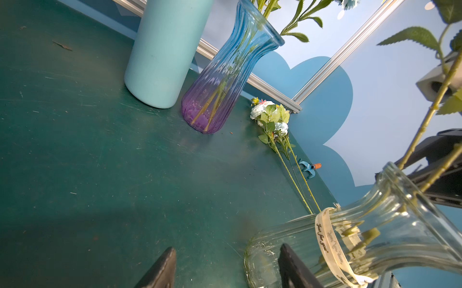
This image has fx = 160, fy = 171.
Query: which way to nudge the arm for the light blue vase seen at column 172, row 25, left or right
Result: From what I can see, left.
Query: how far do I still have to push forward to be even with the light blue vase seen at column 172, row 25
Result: Approximately 212 mm.
